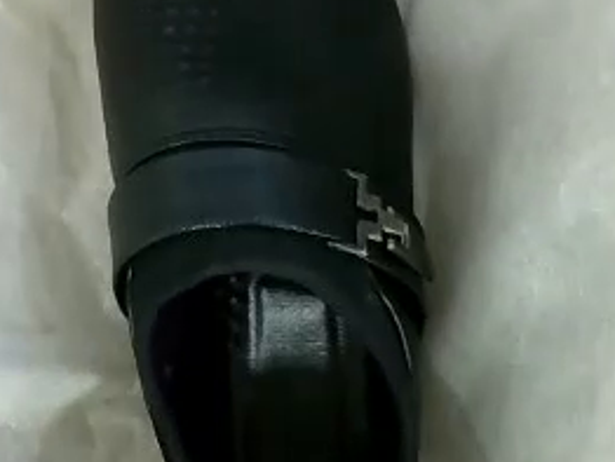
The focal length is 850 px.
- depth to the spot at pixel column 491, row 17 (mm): 203
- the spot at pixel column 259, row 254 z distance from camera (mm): 194
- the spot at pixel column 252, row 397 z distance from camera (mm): 223
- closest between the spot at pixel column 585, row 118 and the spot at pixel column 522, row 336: spot at pixel column 585, row 118
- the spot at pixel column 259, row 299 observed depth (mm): 216
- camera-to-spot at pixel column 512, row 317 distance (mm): 209
